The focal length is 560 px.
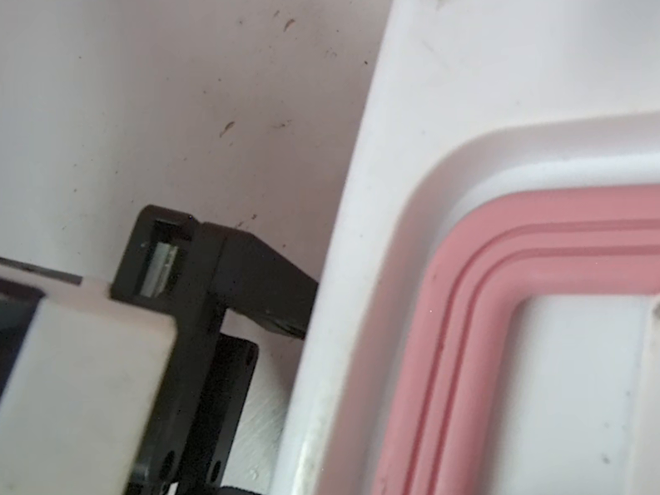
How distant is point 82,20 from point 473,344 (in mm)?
411

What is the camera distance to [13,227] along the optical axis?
1.328 ft

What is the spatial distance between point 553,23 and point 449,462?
3.07 inches

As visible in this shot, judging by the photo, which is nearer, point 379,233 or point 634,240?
point 634,240

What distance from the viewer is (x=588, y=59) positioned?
94mm

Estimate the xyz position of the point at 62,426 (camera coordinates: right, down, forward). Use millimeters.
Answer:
(-41, 27, 105)

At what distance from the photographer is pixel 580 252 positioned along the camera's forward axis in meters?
0.09

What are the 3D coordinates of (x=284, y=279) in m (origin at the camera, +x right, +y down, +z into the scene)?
(-0.012, 0.009, 0.182)

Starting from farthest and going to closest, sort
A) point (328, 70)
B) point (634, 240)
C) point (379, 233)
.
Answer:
point (328, 70), point (379, 233), point (634, 240)

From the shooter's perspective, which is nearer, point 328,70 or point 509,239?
point 509,239

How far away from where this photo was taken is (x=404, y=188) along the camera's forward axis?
0.11 m

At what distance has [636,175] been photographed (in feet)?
0.30

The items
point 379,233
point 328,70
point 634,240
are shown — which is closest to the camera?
point 634,240

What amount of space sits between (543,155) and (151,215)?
127 millimetres

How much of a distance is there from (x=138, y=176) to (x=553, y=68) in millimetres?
297

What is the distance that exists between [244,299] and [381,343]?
0.08 metres

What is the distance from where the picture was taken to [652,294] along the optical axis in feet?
0.27

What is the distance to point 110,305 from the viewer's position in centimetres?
11.0

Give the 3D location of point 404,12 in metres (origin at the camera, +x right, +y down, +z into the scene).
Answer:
(0.017, -0.047, 0.120)

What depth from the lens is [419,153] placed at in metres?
0.11

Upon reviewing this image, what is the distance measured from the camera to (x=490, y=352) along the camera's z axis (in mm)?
97

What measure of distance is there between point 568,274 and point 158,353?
7.4 centimetres
